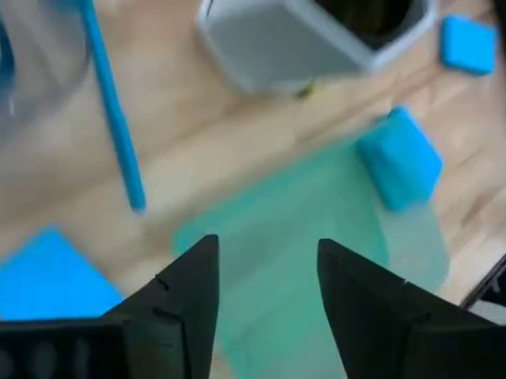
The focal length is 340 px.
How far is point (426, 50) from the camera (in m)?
0.443
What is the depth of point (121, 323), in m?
0.037
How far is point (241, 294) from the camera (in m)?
0.322
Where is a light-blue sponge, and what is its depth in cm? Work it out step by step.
Pixel: (402, 159)
Edges: (374, 126), (426, 201)
Apparent size = sqrt((426 - 374)^2 + (201 - 126)^2) = 91 px
Physical size ≈ 10.6 cm
Distance = focal length * physical size / apparent size = 340 * 10.6 / 91 = 39.6 cm
